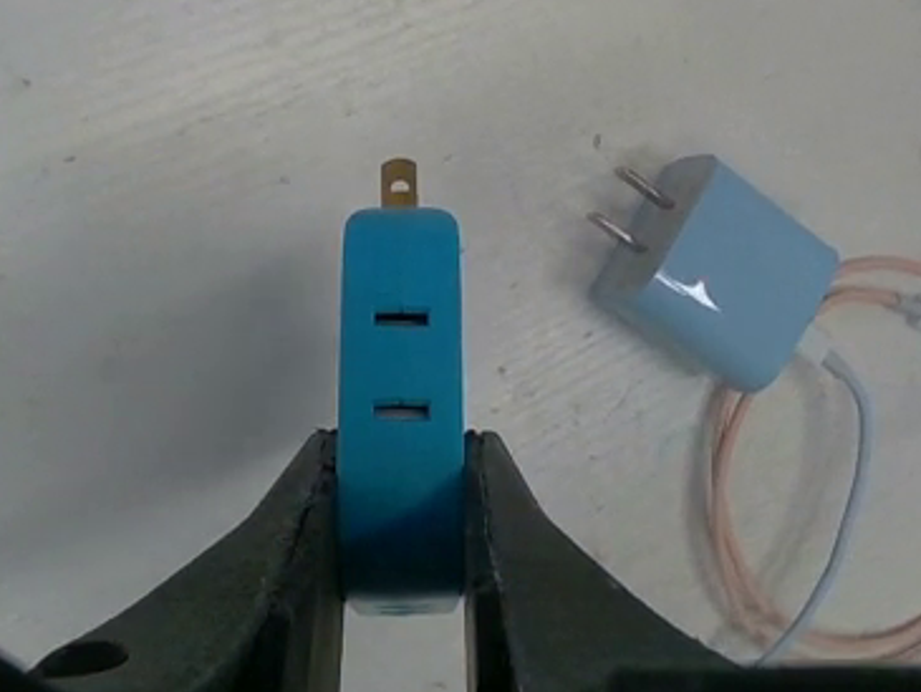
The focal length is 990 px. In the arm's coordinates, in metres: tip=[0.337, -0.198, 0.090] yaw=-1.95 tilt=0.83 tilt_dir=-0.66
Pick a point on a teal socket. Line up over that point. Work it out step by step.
Teal socket: pixel (402, 364)
Where the gripper would land: (413, 445)
Gap right in the picture ≈ -0.006 m
Gap up in the picture ≈ 0.016 m
Picture right, in the arm's axes = (cos(yaw), sin(yaw)) = (cos(-1.95), sin(-1.95)) = (-0.370, -0.929)
Picture up, in the arm's axes = (-sin(yaw), cos(yaw)) = (0.929, -0.370)
Move = gap right × picture right + gap up × picture up = -0.006 × (-0.370, -0.929) + 0.016 × (0.929, -0.370) = (0.017, 0.000) m
New position = tip + move = (0.337, -0.198) + (0.017, 0.000) = (0.354, -0.198) m
Distance to move = √(0.017² + 0.000²) = 0.017 m
Lined up before moving (within 0.02 m)? 0.017 < 0.02, so yes
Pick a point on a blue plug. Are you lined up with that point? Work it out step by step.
Blue plug: pixel (715, 276)
Where the gripper would land: (413, 445)
Gap right in the picture ≈ 0.086 m
Gap up in the picture ≈ 0.022 m
Picture right, in the arm's axes = (cos(yaw), sin(yaw)) = (cos(-1.95), sin(-1.95)) = (-0.370, -0.929)
Picture up, in the arm's axes = (-sin(yaw), cos(yaw)) = (0.929, -0.370)
Move = gap right × picture right + gap up × picture up = 0.086 × (-0.370, -0.929) + 0.022 × (0.929, -0.370) = (-0.011, -0.088) m
New position = tip + move = (0.337, -0.198) + (-0.011, -0.088) = (0.326, -0.286) m
Distance to move = √((-0.011)² + (-0.088)²) = 0.089 m
Lined up (within 0.02 m)? 0.089 ≥ 0.02, so no
